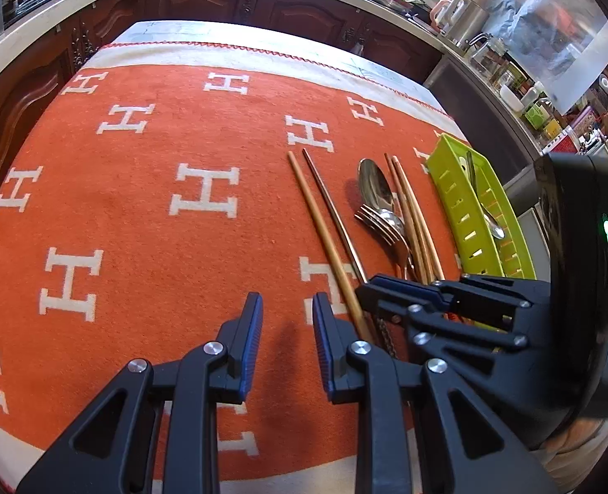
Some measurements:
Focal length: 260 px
Please give distance of the metal chopstick seen at [329, 201] from pixel [356, 86]. I need it in centimetres. Digits only.
=> 24.0
Find the distance between the orange cloth seen at [137, 218] and the camera. I need it in centimetres. Digits only.
=> 13.8
Give me the direct distance from the green tray seen at [478, 214] to pixel [226, 439]. I need it in centimetres. Digits only.
=> 27.5
How big is the depth gap between the white border strip seen at [253, 54] and the metal chopstick seen at [329, 201], in centimetres? Digits only.
=> 7.3
What is the distance between the camera and pixel [140, 50], in centimetres? Digits only.
=> 20.7
